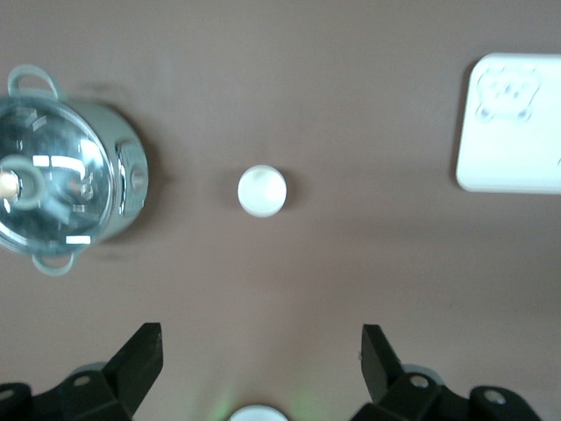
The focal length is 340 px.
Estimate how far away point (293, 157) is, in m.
0.61
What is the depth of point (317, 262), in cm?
65.2
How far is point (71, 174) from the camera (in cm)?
56.9
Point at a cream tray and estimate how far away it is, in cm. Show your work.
Location: (517, 132)
Opposite edges: (508, 53), (508, 192)
Size in the image = 192 - 53 = 139 px
True size ≈ 23.2 cm
Distance from the camera = focal length * true size / size in the image = 340 * 23.2 / 139 = 56.7 cm
